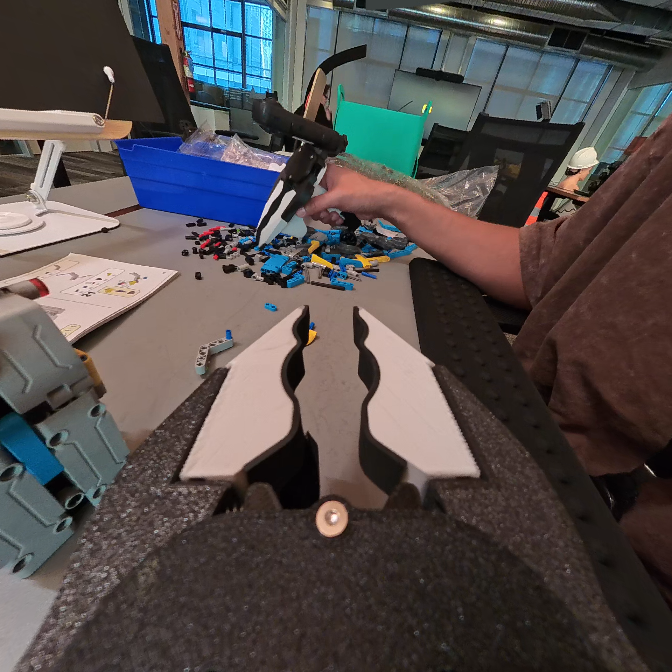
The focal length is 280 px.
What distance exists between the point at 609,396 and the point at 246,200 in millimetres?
549

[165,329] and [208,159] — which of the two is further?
[208,159]

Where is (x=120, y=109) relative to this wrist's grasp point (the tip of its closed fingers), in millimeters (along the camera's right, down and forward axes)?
(-298, -300, 238)

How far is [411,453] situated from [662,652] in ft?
0.566

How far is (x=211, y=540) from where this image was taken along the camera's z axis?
4.9 centimetres

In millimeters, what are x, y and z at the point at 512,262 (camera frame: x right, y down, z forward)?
(256, -106, 409)

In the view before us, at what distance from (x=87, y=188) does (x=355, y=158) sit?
678mm

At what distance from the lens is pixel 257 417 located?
0.076 m

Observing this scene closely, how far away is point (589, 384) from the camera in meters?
0.241

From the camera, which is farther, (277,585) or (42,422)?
(42,422)

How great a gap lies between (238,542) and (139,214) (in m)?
0.611

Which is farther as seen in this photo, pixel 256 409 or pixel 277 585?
pixel 256 409

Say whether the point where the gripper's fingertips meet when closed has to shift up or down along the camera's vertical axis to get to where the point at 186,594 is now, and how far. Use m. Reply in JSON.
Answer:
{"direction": "down", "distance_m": 0.053}

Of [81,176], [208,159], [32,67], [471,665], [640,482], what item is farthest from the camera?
[81,176]

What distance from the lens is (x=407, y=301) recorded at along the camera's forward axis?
1.286 feet

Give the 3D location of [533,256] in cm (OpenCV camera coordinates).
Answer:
(27.4, -11.0, 39.0)

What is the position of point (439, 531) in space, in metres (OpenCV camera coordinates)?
(0.018, 0.035, 0.050)

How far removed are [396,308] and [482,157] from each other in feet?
4.302

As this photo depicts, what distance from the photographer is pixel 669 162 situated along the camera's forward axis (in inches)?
8.91

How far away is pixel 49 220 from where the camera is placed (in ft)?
1.349

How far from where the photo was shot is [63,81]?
331 mm

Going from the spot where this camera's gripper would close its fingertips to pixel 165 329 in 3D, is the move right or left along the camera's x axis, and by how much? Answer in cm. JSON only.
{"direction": "left", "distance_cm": 16.4}

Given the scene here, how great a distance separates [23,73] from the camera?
299mm

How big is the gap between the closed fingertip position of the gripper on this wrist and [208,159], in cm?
46.6

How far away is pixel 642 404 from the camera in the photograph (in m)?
0.202

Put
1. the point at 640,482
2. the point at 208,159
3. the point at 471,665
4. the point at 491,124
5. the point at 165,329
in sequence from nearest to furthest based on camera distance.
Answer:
the point at 471,665, the point at 640,482, the point at 165,329, the point at 208,159, the point at 491,124

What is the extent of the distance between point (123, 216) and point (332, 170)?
36.2 centimetres
